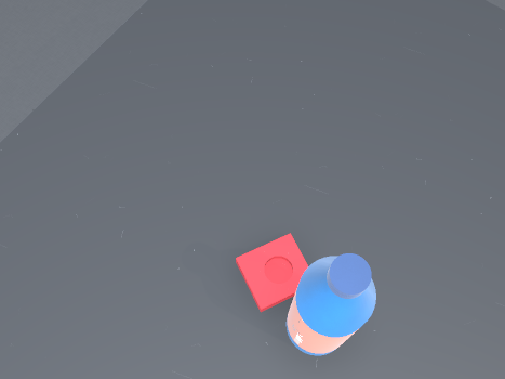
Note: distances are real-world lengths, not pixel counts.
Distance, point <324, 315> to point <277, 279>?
Around 6.1 in
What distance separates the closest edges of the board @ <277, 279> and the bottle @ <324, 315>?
Around 0.2 in
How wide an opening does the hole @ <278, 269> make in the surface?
Around 1.2 in
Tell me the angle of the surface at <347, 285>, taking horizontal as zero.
Around 0 deg
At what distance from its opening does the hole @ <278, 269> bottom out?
Around 0.3 in
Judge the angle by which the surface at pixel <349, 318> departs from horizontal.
Around 63 deg
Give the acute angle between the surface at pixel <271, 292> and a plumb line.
Around 90 deg
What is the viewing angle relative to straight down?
Around 26 deg
